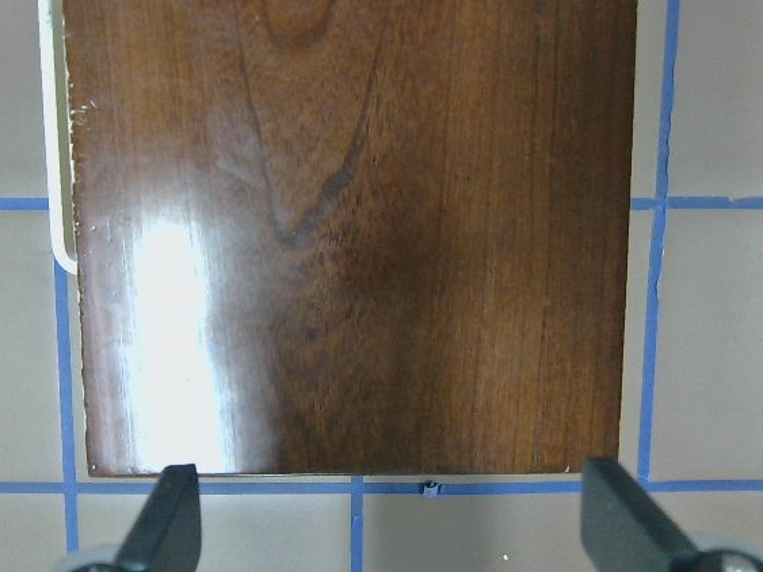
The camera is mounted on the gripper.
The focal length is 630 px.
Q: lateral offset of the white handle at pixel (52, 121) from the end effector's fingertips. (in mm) Left 175 mm
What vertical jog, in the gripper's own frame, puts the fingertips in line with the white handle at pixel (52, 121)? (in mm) Up 107 mm
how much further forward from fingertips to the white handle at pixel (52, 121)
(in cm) 20.8 cm
